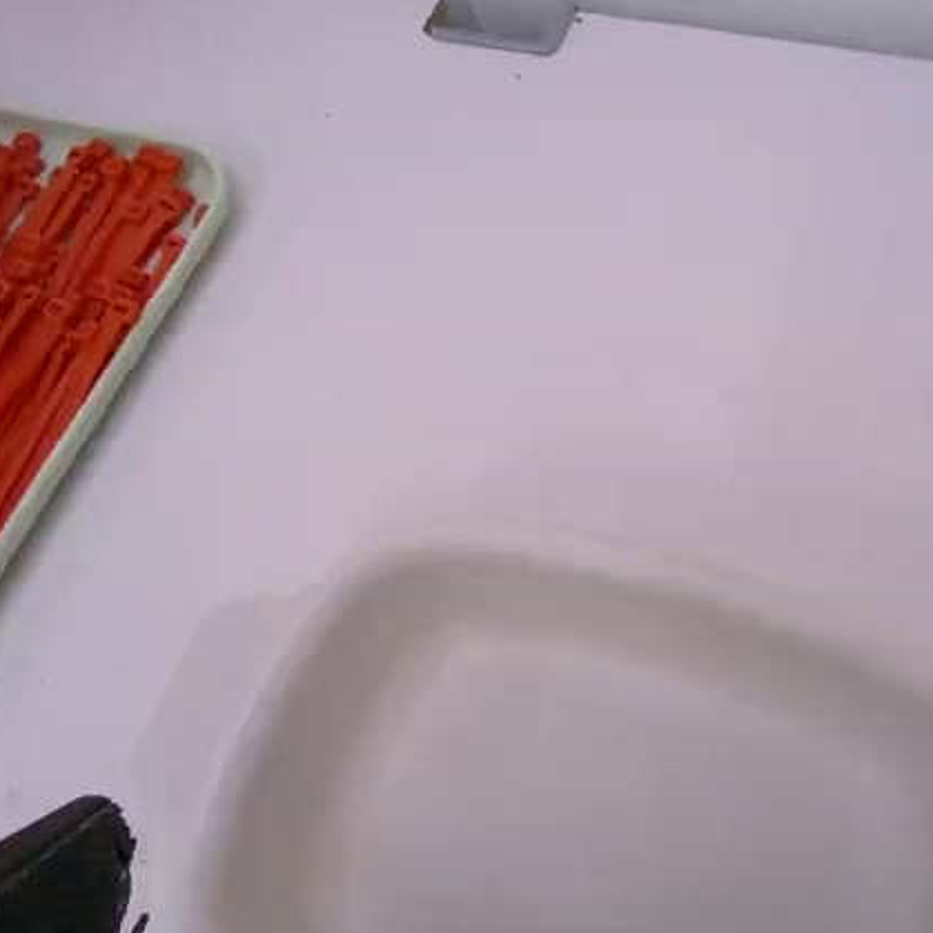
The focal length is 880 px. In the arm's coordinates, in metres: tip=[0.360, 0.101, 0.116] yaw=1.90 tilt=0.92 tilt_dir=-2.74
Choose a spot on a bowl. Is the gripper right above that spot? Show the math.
Bowl: pixel (606, 802)
Where the gripper would land: (608, 908)
Gap right in the picture ~ 0.001 m
Gap up in the picture ~ 0.027 m
Picture right, in the arm's axes = (cos(yaw), sin(yaw)) = (cos(1.90), sin(1.90)) = (-0.323, 0.946)
Picture up, in the arm's axes = (-sin(yaw), cos(yaw)) = (-0.946, -0.323)
Move = gap right * picture right + gap up * picture up = 0.001 * (-0.323, 0.946) + 0.027 * (-0.946, -0.323) = (-0.026, -0.008) m
Goal = tip + move = (0.360, 0.101) + (-0.026, -0.008) = (0.334, 0.093) m
Distance to move = sqrt((-0.026)**2 + (-0.008)**2) = 0.027 m
Lined up (within 0.02 m)? 0.027 >= 0.02, so no
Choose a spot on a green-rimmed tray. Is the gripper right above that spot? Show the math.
Green-rimmed tray: pixel (210, 197)
Where the gripper would land: (608, 908)
Gap right in the picture ~ -0.149 m
Gap up in the picture ~ 0.264 m
Picture right, in the arm's axes = (cos(yaw), sin(yaw)) = (cos(1.90), sin(1.90)) = (-0.323, 0.946)
Picture up, in the arm's axes = (-sin(yaw), cos(yaw)) = (-0.946, -0.323)
Move = gap right * picture right + gap up * picture up = -0.149 * (-0.323, 0.946) + 0.264 * (-0.946, -0.323) = (-0.202, -0.226) m
Goal = tip + move = (0.360, 0.101) + (-0.202, -0.226) = (0.158, -0.125) m
Distance to move = sqrt((-0.202)**2 + (-0.226)**2) = 0.303 m
Lined up (within 0.02 m)? 0.303 >= 0.02, so no
